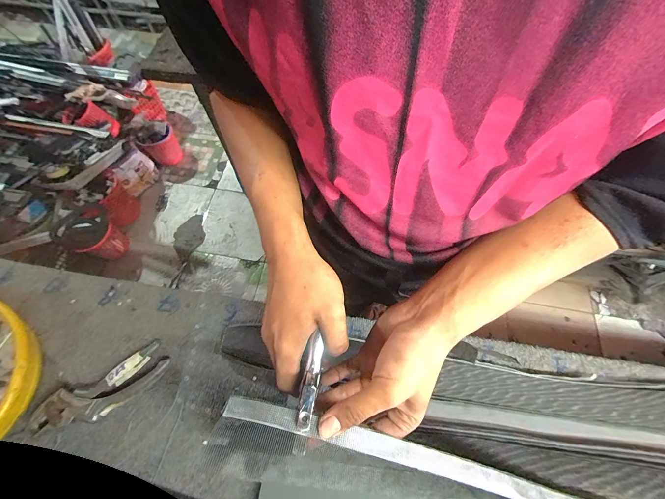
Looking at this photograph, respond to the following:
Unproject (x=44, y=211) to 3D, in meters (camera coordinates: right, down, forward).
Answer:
(-1.354, -0.179, 1.358)

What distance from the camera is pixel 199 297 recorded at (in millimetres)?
473

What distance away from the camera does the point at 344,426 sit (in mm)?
242

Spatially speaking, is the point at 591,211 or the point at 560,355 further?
the point at 560,355

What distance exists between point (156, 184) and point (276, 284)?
5.844ft

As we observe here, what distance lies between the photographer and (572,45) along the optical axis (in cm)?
14.4

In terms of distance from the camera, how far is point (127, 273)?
4.861 feet

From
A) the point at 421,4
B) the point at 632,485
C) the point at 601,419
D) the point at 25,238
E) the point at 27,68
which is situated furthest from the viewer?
the point at 27,68

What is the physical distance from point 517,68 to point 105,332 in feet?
1.92

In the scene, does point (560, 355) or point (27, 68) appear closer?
point (560, 355)

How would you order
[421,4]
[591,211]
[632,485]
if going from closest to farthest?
[421,4] → [591,211] → [632,485]

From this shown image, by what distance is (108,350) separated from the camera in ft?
1.44

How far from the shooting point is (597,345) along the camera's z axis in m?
1.26

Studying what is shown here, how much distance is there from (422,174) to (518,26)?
106mm

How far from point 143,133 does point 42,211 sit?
60.1 centimetres

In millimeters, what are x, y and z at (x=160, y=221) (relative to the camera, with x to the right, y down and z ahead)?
(-931, -150, 1562)

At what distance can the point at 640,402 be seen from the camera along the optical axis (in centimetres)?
37.2

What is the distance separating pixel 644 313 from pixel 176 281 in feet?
7.22

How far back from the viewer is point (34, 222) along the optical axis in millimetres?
1318

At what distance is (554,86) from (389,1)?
10.2 cm

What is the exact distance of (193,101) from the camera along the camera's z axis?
1964mm

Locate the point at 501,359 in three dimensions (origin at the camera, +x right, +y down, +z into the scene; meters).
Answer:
(0.249, 0.161, 0.424)
